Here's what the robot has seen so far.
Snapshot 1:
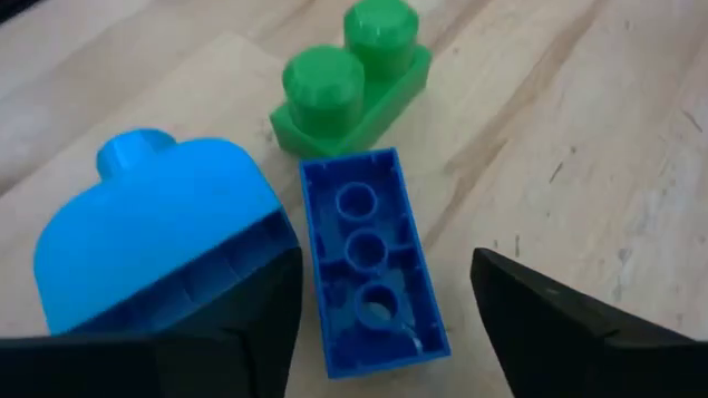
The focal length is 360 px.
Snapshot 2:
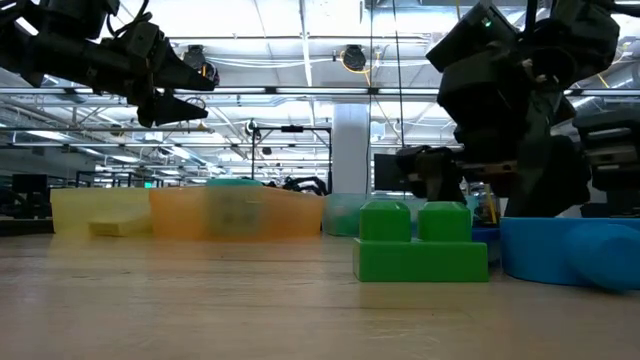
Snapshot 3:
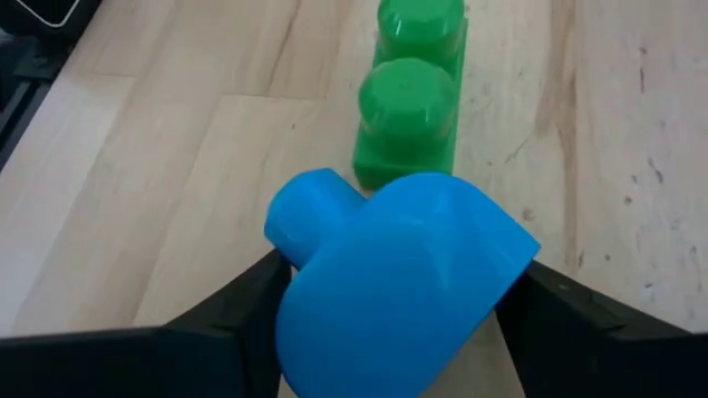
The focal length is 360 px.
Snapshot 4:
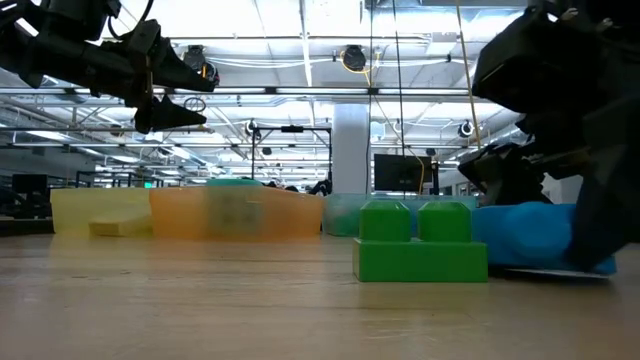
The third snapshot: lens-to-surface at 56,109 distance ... 15.2 centimeters
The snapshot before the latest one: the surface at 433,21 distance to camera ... 9.5 centimeters
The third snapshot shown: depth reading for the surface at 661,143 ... 11.0 centimeters
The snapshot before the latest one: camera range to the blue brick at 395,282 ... 6.6 centimeters
